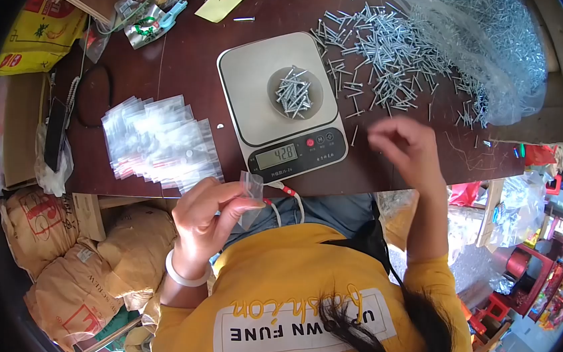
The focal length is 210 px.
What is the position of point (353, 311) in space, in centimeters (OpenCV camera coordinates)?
(8.0, 15.6, 18.8)

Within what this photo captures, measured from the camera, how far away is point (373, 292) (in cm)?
20.0

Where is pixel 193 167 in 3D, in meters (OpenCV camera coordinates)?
(-0.137, -0.013, 0.300)

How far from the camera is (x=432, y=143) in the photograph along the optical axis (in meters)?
0.20

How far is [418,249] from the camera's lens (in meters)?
0.28

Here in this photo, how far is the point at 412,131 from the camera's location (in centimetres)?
20.2

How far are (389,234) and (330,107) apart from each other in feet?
1.69

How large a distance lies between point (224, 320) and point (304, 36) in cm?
37.4

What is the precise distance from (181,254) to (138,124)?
222 mm

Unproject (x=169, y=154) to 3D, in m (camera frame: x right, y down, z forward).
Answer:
(-0.179, -0.032, 0.291)

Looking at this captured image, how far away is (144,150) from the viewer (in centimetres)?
28.6

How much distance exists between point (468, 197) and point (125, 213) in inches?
56.79

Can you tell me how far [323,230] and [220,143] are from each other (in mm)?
224

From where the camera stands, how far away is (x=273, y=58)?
24.9cm

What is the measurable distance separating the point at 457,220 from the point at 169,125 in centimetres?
134.1

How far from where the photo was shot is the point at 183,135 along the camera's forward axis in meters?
0.29

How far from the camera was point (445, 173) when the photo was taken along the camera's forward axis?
346 mm

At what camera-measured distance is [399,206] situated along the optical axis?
63.5 centimetres
